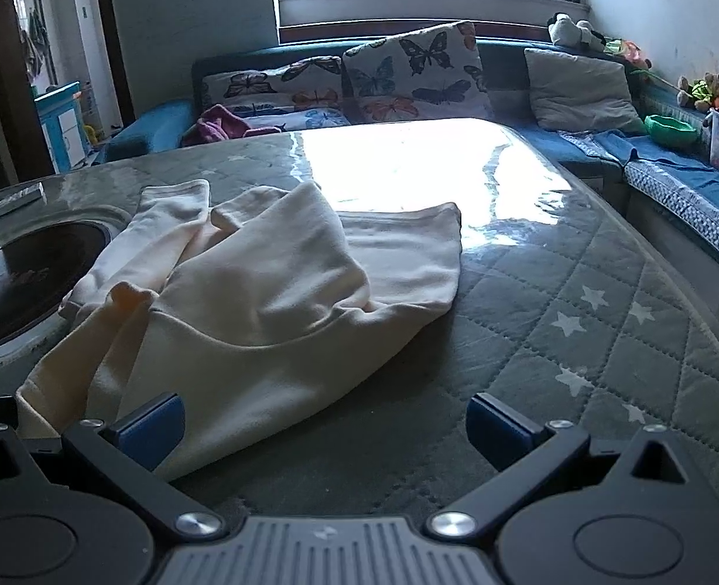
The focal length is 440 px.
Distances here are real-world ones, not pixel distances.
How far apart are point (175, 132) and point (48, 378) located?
152.3cm

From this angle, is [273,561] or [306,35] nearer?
[273,561]

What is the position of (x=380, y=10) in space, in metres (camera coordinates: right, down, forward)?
(0.153, -1.683, 2.195)

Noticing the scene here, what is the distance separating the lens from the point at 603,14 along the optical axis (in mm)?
2049

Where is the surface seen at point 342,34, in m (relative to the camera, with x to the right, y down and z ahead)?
(-0.070, -1.359, 1.994)

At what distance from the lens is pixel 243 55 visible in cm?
169.3

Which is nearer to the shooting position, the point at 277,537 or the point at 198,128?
the point at 277,537

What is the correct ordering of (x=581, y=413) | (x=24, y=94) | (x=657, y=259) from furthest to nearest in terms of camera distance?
(x=24, y=94) > (x=657, y=259) > (x=581, y=413)

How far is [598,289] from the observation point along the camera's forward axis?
0.921 ft

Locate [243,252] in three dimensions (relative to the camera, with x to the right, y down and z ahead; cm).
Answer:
(-6.7, -2.3, 24.4)

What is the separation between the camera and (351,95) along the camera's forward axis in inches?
68.38

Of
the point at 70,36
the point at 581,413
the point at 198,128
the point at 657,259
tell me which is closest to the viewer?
the point at 581,413

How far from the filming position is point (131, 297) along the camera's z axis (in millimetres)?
205

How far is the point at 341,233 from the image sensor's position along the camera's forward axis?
0.280m

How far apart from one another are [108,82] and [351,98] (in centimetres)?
323.9

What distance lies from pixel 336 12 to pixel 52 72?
2.706 metres

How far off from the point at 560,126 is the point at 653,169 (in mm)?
550

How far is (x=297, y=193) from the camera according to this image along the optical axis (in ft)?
1.003

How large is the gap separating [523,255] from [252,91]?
1674 millimetres

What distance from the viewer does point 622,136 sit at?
1.598 meters

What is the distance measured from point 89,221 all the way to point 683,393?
57.6 centimetres

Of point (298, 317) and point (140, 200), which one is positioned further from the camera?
point (140, 200)

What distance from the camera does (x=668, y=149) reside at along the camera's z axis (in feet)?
4.812
